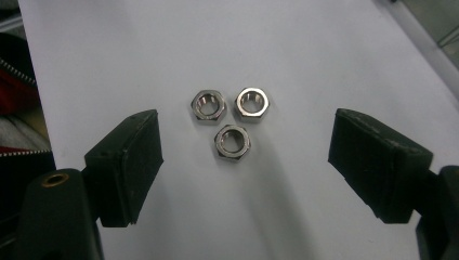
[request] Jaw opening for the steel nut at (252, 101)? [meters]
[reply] 0.021 meters.
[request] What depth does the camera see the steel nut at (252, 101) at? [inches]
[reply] 6.4 inches.
